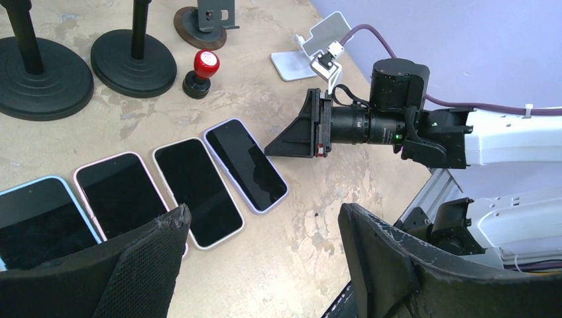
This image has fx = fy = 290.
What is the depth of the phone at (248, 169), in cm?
44.7
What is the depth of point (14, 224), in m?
0.278
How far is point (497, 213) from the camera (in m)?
0.406
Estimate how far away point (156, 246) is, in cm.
10.8
